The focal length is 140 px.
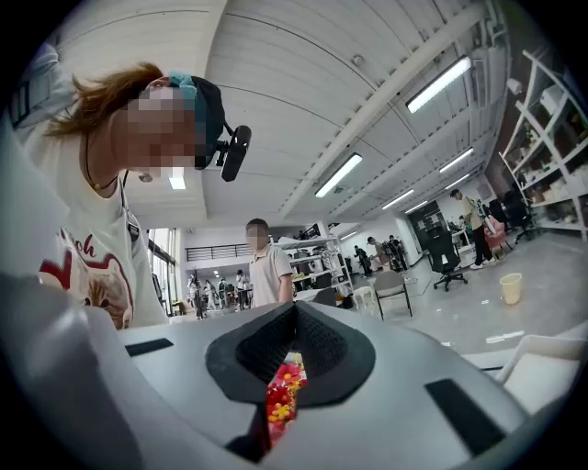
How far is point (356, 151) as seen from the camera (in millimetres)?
2320

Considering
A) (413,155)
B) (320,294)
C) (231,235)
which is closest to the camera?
(320,294)

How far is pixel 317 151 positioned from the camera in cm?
218.0

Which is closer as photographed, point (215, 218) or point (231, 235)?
point (215, 218)

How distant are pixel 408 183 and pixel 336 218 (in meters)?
2.885

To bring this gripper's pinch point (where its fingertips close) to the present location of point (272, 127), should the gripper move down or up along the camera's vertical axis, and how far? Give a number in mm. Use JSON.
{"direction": "up", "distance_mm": 1487}

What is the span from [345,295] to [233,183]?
3.970 metres

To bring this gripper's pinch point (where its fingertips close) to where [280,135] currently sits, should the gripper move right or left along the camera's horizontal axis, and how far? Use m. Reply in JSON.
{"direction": "left", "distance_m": 0.219}

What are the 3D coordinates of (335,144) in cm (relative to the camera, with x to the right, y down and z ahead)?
(63.9, -143.9, 197.9)

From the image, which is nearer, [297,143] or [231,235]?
[297,143]

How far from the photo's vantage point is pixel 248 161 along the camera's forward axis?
2.045m

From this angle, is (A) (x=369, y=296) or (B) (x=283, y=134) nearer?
(B) (x=283, y=134)

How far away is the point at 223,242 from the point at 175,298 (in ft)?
12.644

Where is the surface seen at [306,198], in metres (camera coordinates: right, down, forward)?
(0.269, -0.923, 3.636)

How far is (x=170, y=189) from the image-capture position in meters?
1.964

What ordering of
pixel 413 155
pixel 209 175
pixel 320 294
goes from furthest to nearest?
pixel 413 155
pixel 209 175
pixel 320 294

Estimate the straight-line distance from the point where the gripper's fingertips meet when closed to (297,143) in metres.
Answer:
2.352

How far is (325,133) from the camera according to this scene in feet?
6.078

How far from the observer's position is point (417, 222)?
4744 mm

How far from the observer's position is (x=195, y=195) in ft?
7.709

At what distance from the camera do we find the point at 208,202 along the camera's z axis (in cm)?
269.7

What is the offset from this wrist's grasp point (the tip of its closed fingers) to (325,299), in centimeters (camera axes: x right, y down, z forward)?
(40.7, 85.9, 165.8)

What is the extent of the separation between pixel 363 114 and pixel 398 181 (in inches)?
125.41

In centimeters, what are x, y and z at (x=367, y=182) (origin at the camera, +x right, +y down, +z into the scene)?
(199.3, -142.1, 348.4)

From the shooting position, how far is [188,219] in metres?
2.829

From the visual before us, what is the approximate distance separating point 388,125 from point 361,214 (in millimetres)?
3671

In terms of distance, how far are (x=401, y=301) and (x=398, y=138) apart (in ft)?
10.701
